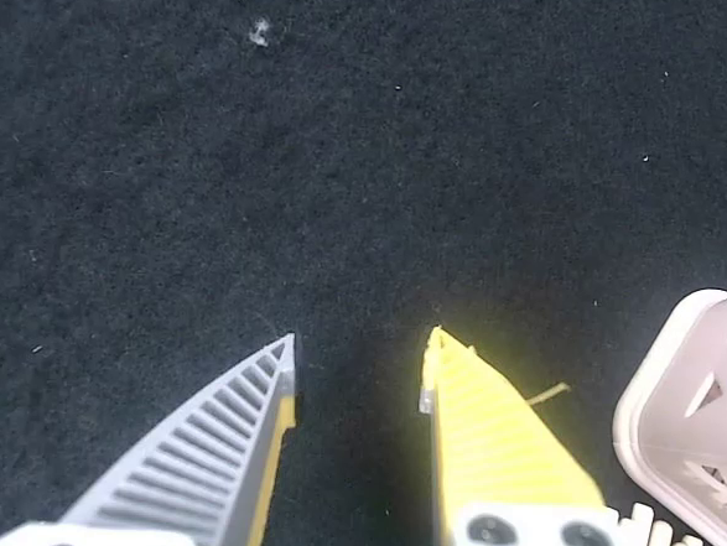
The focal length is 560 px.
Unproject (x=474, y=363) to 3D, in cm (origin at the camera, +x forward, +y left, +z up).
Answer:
(12.8, -2.5, -2.1)

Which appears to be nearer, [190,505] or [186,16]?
[190,505]

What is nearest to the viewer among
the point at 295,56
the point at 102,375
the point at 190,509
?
the point at 190,509

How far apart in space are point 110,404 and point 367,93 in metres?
0.125

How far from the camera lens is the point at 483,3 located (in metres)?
0.204

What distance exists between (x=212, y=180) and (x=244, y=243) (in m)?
0.023

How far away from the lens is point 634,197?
19.6 centimetres

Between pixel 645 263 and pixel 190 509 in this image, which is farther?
pixel 645 263

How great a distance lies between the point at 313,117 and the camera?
7.28 inches

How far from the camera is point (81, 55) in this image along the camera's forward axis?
0.583 feet

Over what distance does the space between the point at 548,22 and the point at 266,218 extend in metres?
0.126

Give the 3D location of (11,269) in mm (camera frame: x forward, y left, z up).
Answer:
(161, 100, 1)

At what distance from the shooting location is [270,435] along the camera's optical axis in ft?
0.354

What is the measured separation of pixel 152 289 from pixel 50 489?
59 mm

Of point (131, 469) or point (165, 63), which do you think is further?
point (165, 63)

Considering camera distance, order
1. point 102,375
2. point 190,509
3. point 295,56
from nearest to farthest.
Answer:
point 190,509 → point 102,375 → point 295,56

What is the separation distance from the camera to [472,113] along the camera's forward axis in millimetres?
194

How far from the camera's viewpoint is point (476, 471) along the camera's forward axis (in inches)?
3.77

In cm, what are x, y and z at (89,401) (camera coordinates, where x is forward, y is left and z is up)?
(15.6, 7.6, -3.6)

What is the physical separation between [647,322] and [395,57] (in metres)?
0.122

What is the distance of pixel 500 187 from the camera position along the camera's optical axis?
189mm

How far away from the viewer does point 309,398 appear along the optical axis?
0.543 feet

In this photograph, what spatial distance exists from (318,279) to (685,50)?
0.540 ft
